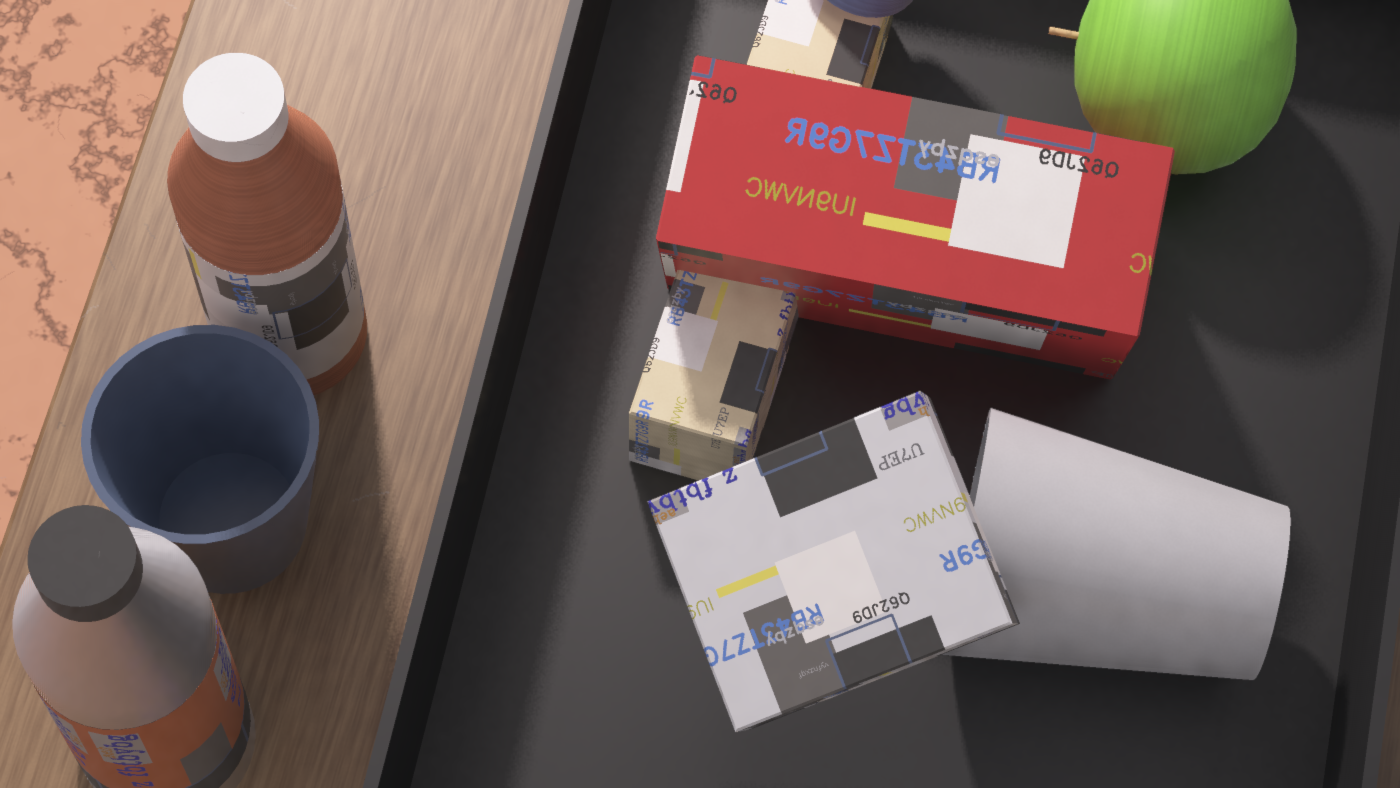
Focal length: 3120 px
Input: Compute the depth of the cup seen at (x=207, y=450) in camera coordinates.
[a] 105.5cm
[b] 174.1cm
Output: [a] 105.5cm
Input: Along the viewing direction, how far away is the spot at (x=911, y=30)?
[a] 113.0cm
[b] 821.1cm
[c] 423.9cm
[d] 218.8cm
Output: [a] 113.0cm
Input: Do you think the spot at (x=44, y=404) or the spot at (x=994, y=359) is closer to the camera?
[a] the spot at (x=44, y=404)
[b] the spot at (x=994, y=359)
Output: [b] the spot at (x=994, y=359)
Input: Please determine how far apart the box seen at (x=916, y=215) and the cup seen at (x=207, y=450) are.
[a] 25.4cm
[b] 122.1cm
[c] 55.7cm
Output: [a] 25.4cm
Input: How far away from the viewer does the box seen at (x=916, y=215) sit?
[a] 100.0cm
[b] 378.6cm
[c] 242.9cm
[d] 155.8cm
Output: [a] 100.0cm
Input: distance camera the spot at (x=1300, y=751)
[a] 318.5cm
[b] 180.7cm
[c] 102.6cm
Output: [c] 102.6cm
